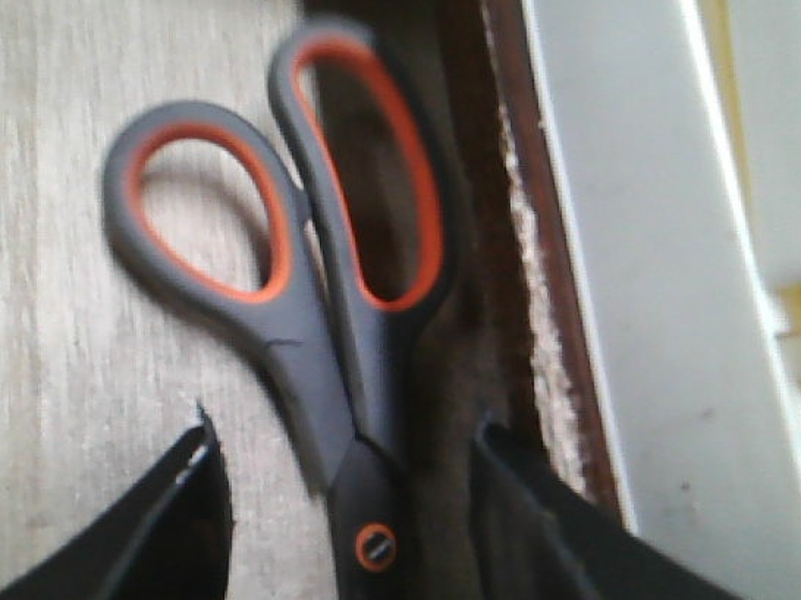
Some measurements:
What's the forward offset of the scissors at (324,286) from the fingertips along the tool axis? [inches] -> That'd be 2.2in.
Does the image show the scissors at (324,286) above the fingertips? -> Yes.
